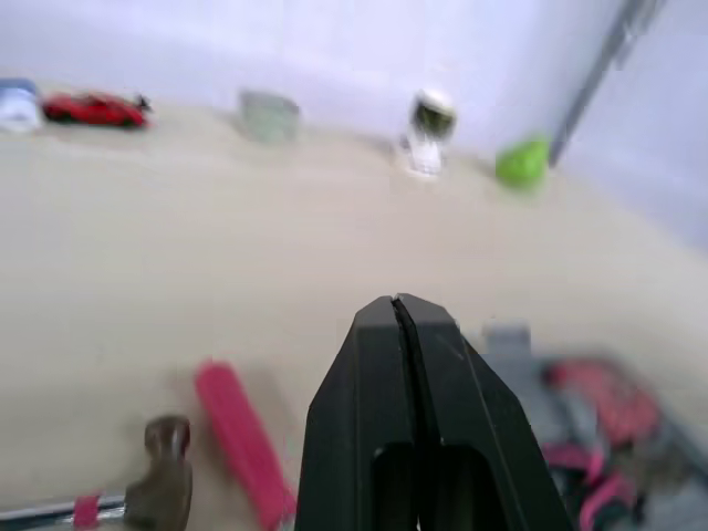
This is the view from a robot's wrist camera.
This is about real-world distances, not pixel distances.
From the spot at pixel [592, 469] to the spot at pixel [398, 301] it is 207 millimetres.
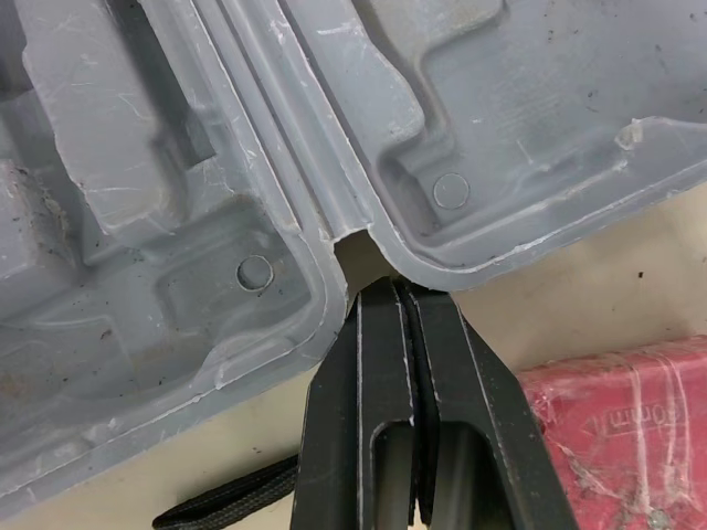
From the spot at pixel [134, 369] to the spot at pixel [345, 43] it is 88 millimetres.
